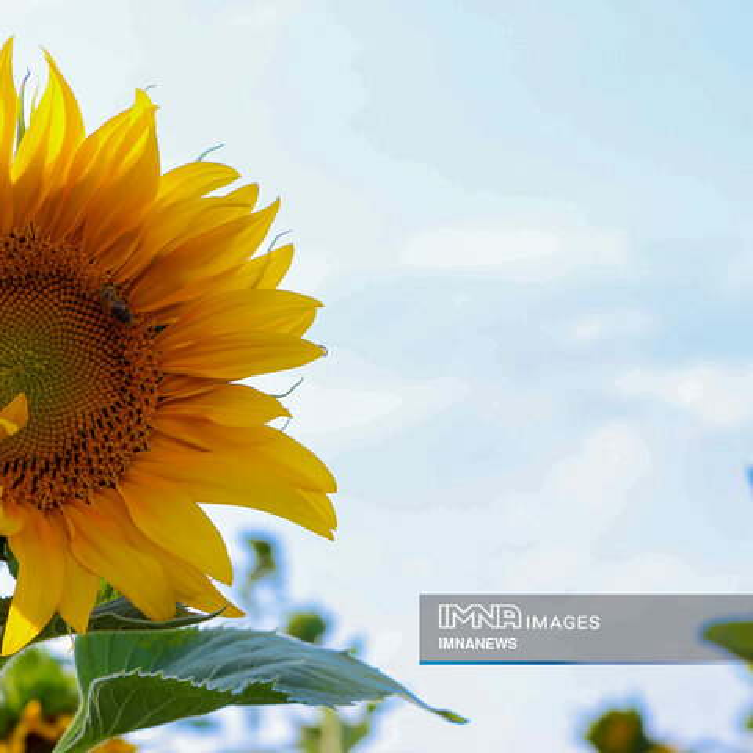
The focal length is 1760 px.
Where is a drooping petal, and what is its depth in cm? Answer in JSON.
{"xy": [33, 581], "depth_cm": 52.9}
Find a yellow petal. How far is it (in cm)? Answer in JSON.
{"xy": [229, 483], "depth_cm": 57.0}
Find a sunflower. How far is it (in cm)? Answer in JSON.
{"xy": [80, 342], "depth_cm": 61.1}
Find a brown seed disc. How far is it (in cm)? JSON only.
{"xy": [46, 361], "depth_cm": 60.4}
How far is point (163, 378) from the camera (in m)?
0.61
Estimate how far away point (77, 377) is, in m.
0.61
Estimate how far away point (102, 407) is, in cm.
59.5
